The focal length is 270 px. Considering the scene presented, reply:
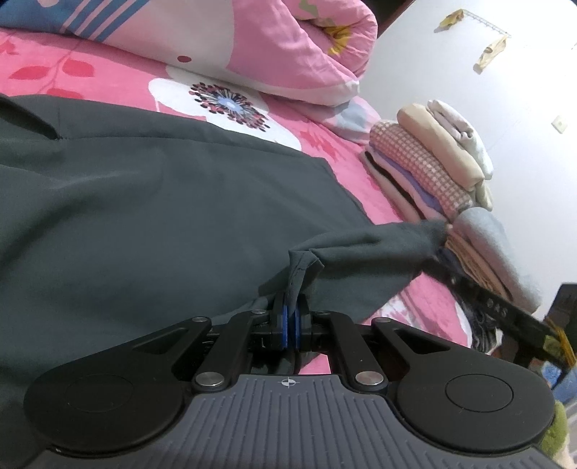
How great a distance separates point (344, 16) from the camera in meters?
0.43

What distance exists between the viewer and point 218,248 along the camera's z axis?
160 mm

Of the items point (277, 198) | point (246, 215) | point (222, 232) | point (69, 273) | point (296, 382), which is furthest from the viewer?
point (277, 198)

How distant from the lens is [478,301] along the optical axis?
0.20 metres

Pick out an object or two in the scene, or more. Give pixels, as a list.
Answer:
- pink floral bedsheet (361,173)

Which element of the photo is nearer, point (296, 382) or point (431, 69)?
point (296, 382)

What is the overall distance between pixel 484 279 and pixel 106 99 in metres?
0.57

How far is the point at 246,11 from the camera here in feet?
0.85

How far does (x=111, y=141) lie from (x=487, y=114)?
1573mm

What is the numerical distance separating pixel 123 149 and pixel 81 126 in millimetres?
36

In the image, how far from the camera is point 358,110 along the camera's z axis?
0.67m

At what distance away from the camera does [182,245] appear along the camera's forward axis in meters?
0.14

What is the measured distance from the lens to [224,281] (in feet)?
0.49

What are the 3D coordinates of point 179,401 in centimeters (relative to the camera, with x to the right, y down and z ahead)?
(-2.5, 3.7, 5.0)

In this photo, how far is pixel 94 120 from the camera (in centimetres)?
13.3

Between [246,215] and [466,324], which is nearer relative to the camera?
[246,215]

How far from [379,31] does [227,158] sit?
195.4 centimetres

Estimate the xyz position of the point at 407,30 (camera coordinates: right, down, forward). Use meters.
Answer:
(0.790, -1.396, 1.286)
